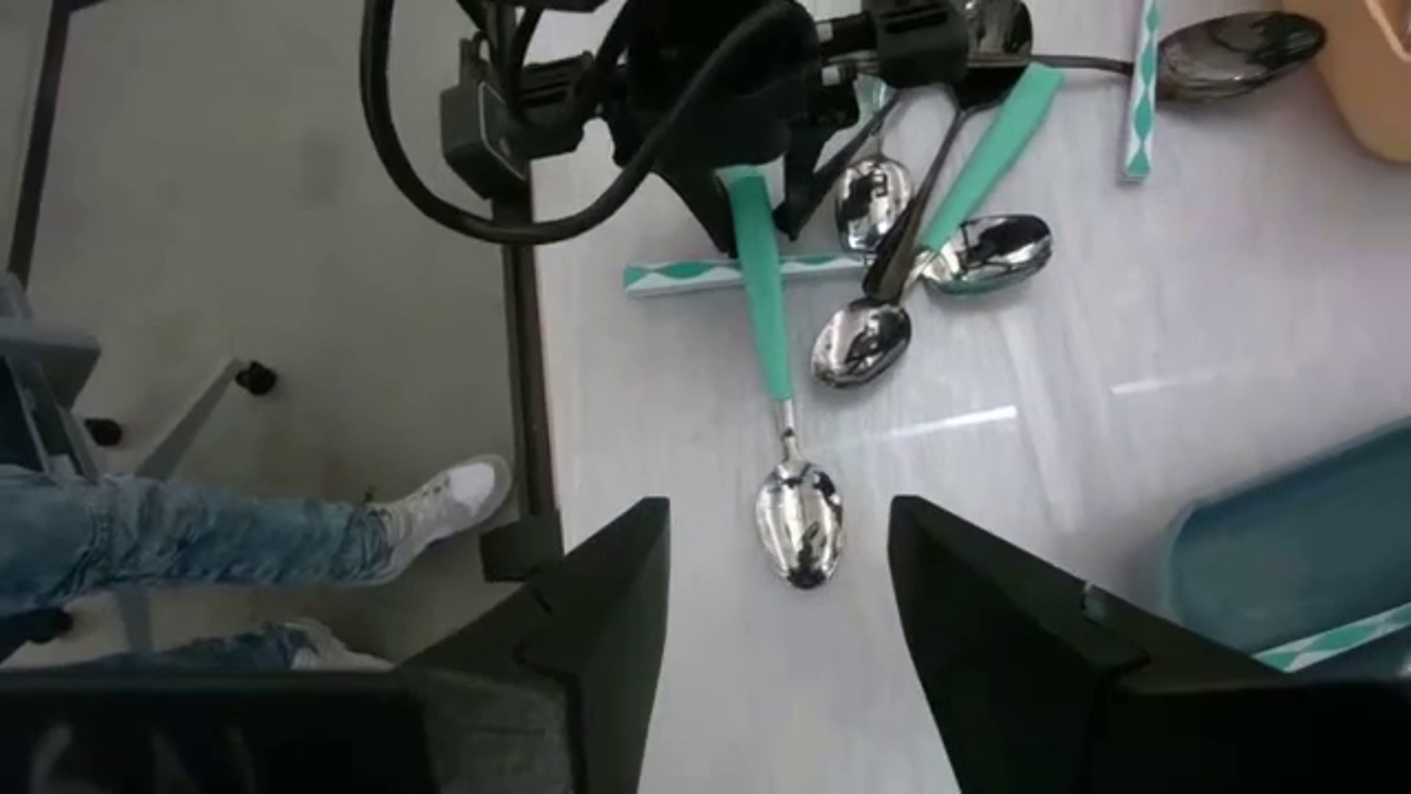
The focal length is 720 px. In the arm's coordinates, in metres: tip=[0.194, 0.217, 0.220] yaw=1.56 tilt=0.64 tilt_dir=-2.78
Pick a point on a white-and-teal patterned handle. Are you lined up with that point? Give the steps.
White-and-teal patterned handle: at (1134, 111)
Going straight down, the gripper lands at: (863, 553)
Offset right in the picture ≈ 0.134 m
Offset up in the picture ≈ 0.201 m
Picture right, in the arm's axes = (cos(yaw), sin(yaw)) = (cos(1.56), sin(1.56)) = (0.011, 1.000)
Picture up, in the arm's axes = (-sin(yaw), cos(yaw)) = (-1.000, 0.011)
Move = offset right * picture right + offset up * picture up = 0.134 * (0.011, 1.000) + 0.201 * (-1.000, 0.011) = (-0.200, 0.136) m
Target = tip + move = (0.194, 0.217) + (-0.200, 0.136) = (-0.006, 0.353) m
Distance to move = sqrt((-0.200)^2 + 0.136^2) = 0.242 m
Lined up (within 0.02 m)? 0.242 >= 0.02, so no
